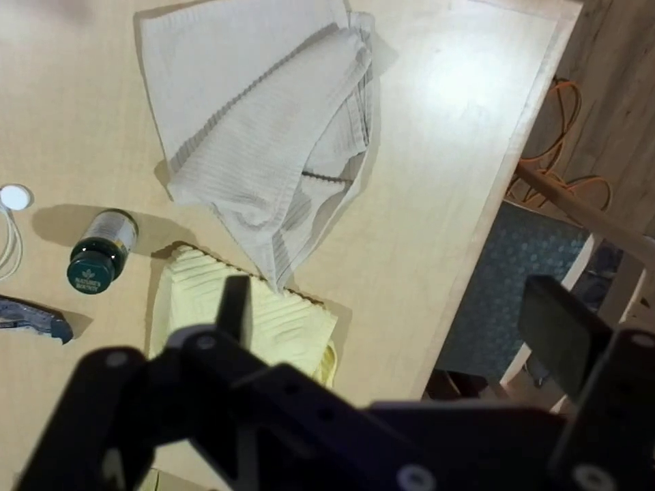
Q: I'm wondering whether the bottle located at (99, 253) is less wide than 8 centimetres.
a) No
b) Yes
A: b
